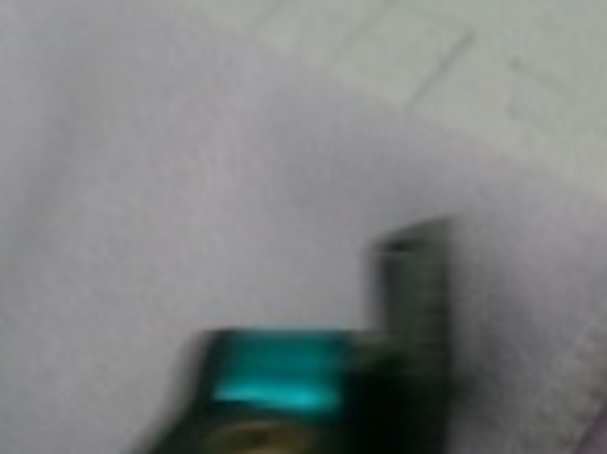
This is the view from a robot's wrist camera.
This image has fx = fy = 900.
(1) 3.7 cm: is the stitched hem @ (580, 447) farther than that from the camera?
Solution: Yes
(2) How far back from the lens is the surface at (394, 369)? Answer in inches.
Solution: 3.0 in
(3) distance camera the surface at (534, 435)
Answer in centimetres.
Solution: 9.0 cm
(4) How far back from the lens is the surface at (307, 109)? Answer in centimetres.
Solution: 15.3 cm
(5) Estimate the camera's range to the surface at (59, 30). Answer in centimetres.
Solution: 18.2 cm
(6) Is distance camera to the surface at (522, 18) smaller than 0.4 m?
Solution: Yes
